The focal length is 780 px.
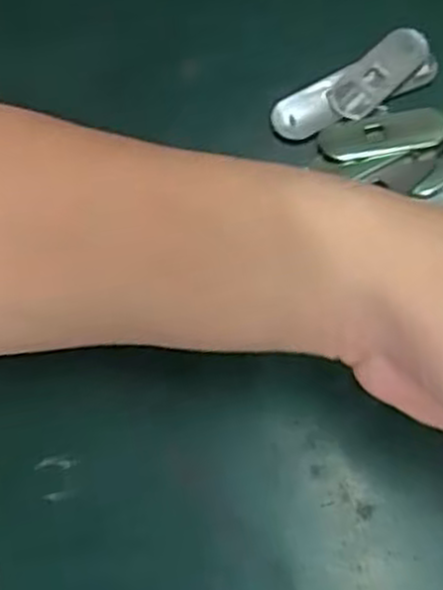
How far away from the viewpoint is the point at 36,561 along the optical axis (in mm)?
271

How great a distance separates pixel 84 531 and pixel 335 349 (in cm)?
11.8

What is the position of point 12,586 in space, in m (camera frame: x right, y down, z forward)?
(-0.069, 0.097, 0.268)

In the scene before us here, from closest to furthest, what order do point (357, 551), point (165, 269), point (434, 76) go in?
point (165, 269) → point (357, 551) → point (434, 76)

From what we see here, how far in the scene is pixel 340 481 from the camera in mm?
274

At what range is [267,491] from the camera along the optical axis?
27.4cm

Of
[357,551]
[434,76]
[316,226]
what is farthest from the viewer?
[434,76]

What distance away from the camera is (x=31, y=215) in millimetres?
224

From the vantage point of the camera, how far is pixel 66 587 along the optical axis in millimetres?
268

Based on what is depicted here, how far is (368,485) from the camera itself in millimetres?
274

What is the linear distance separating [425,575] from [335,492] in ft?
0.134

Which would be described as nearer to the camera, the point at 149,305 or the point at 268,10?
the point at 149,305

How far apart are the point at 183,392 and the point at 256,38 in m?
0.151

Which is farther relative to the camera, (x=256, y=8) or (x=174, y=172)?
(x=256, y=8)

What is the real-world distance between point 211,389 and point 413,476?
78 millimetres

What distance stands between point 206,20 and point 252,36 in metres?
0.022

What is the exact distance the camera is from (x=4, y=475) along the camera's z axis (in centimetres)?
27.9

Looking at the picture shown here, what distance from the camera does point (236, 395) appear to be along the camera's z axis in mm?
283

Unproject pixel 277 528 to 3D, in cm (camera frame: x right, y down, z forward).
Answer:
(2.0, 8.0, 27.0)

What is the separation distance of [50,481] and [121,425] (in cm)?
3.0

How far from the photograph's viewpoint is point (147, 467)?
0.279 meters

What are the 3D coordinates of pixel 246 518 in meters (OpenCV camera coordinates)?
(0.009, 0.077, 0.272)

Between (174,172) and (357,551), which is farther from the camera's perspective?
(357,551)
